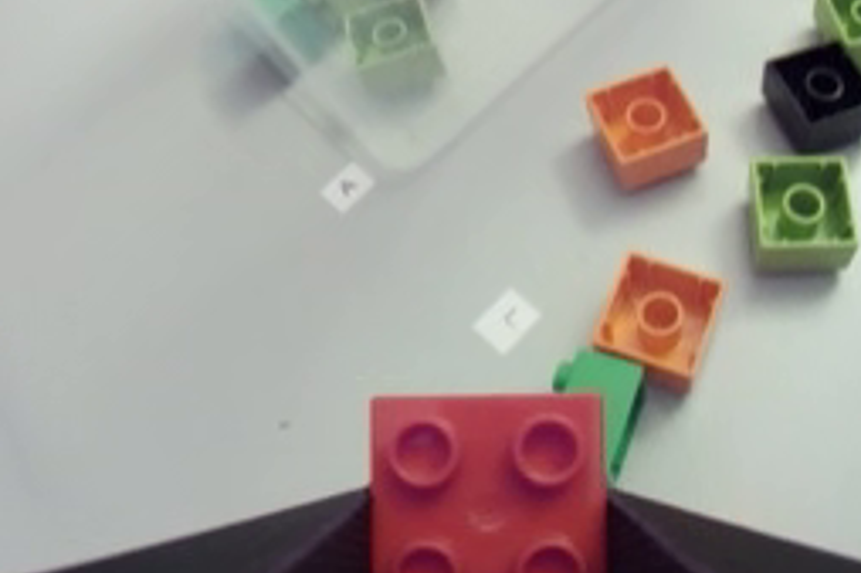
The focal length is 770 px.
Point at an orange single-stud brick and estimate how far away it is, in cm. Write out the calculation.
Pixel: (659, 320)
Endpoints: (609, 302), (708, 339)
Apparent size = sqrt((708 - 609)^2 + (339 - 302)^2) = 106 px
True size ≈ 3.2 cm
Depth = focal length * true size / apparent size = 770 * 3.2 / 106 = 23.2 cm
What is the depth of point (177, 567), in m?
0.061
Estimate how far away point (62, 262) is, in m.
0.308
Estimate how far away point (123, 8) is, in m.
0.369
